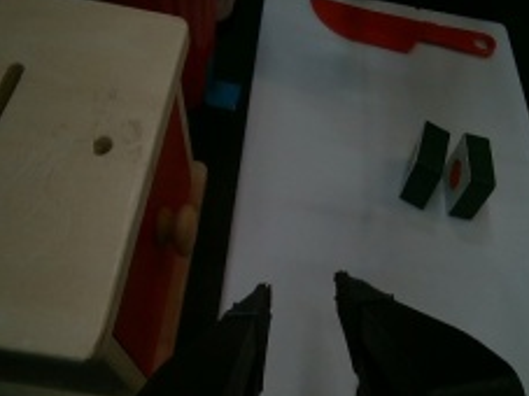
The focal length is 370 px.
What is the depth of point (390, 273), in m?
0.28
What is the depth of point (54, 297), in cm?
13.8
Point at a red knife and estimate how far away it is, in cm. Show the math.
Pixel: (399, 29)
Edges: (318, 15), (489, 53)
Span in pixels = √((489 - 318)² + (53 - 15)²) = 175 px
Physical span ≈ 18.7 cm
Distance from the camera = focal length · physical span / span in pixels = 370 · 18.7 / 175 = 39.5 cm
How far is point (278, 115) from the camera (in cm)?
32.8
